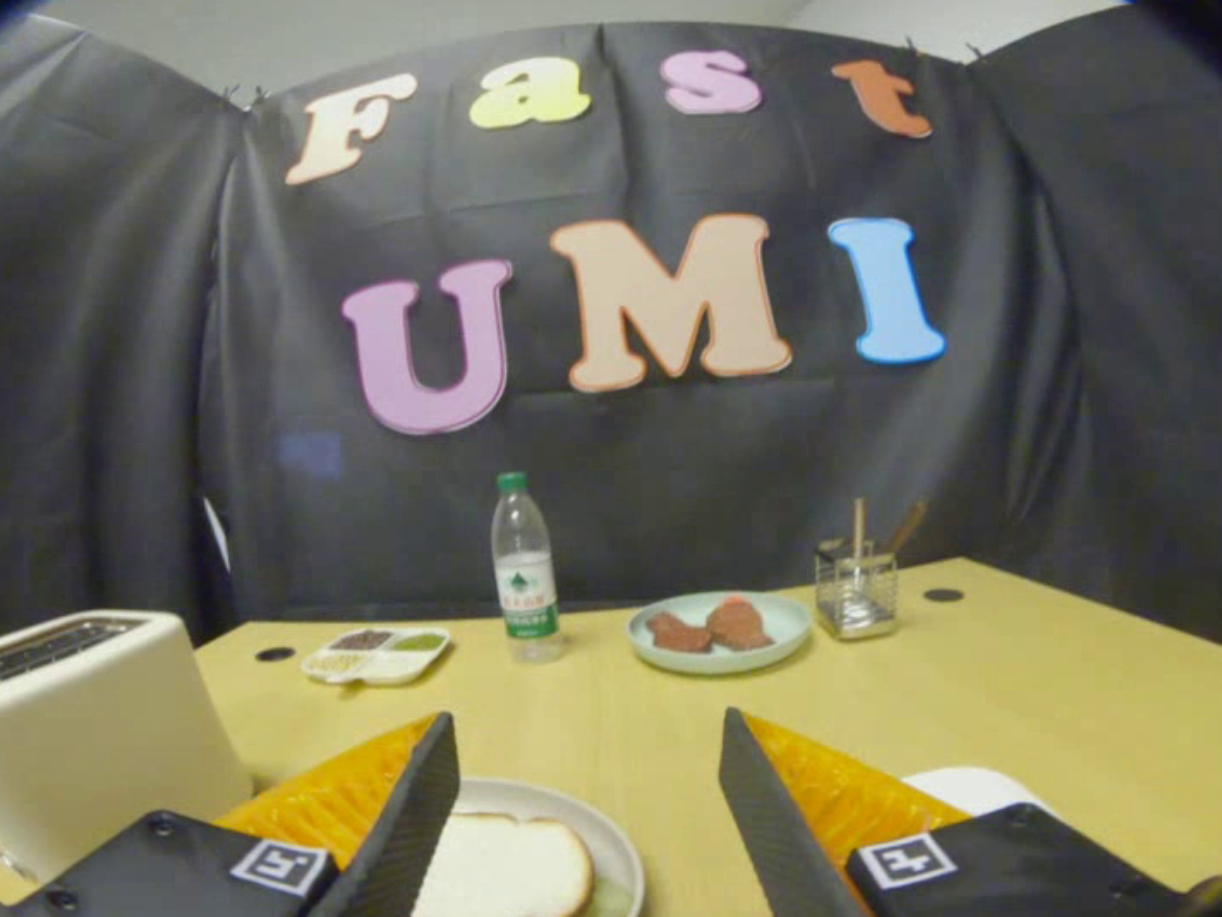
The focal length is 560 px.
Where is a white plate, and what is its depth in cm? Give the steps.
Position in the image: (781, 610)
Edges: (627, 632), (809, 632)
Apparent span = 809 − 627 = 182 px
Physical span ≈ 20.9 cm
Distance = focal length × physical span / apparent span = 560 × 20.9 / 182 = 64.3 cm
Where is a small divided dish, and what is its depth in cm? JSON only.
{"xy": [385, 653], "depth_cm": 61.9}
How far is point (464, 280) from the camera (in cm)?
86.7
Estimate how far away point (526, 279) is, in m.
0.859
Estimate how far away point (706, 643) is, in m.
0.584
